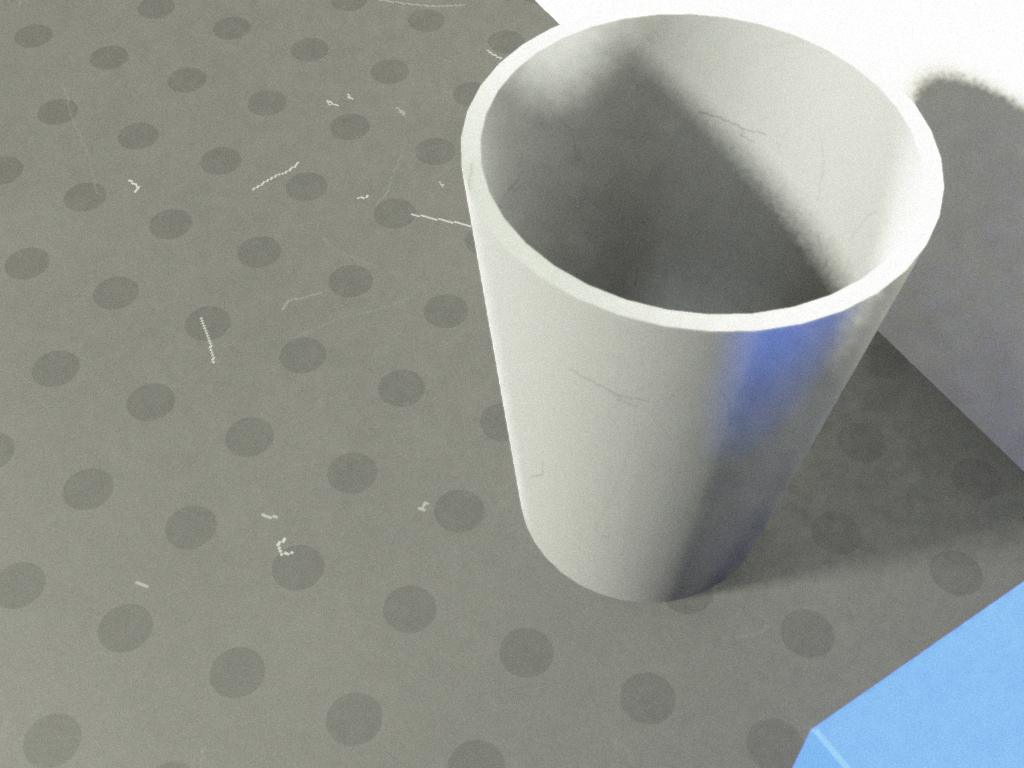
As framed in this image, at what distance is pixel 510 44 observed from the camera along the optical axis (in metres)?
0.371

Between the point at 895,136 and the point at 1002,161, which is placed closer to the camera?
the point at 895,136

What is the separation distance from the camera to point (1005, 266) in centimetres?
26.1

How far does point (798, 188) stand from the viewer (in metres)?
0.234

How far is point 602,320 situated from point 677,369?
14mm

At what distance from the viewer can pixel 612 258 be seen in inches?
10.15

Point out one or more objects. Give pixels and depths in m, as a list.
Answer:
- cup [691,219]: 0.252 m

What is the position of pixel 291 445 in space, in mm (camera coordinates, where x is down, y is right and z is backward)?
(13, -48, -284)

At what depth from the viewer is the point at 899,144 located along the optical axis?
8.15 inches

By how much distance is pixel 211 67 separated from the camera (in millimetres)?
363

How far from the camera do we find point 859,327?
19.0 cm

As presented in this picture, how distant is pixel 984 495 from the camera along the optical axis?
0.913 ft

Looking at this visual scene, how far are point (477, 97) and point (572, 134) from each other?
30mm

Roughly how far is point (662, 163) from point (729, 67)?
0.077ft

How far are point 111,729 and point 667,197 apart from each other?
146 mm

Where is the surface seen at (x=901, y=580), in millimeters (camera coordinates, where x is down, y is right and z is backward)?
(40, 80, -265)

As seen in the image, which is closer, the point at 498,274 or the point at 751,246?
the point at 498,274

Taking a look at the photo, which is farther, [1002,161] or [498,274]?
[1002,161]
